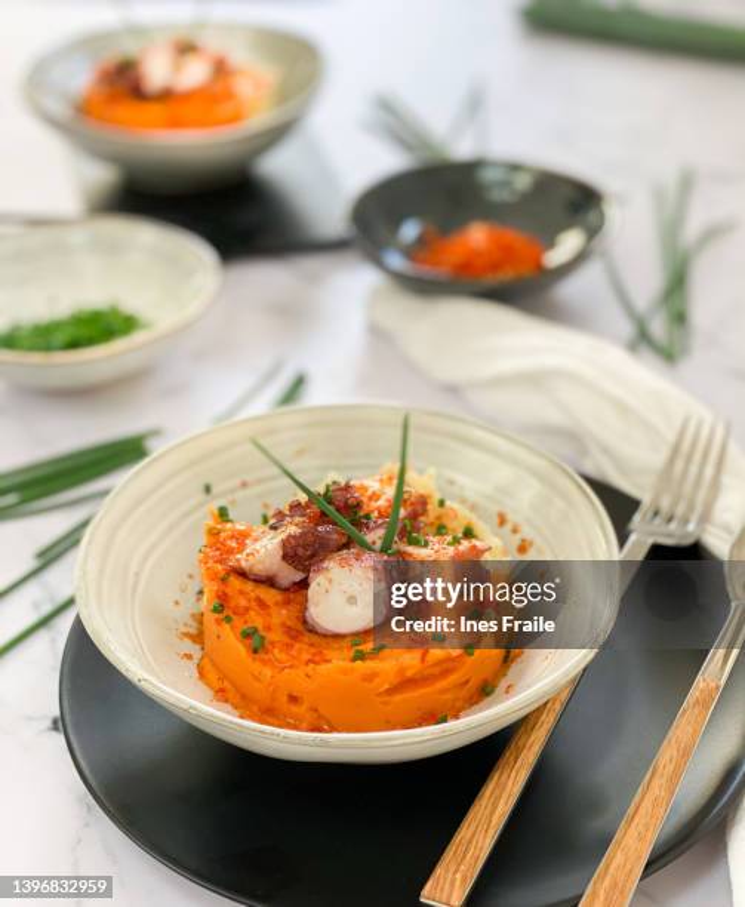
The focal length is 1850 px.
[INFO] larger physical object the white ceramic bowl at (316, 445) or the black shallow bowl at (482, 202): white ceramic bowl
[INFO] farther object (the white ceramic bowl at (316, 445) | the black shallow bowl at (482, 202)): black shallow bowl
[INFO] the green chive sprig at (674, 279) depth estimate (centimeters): 88.9
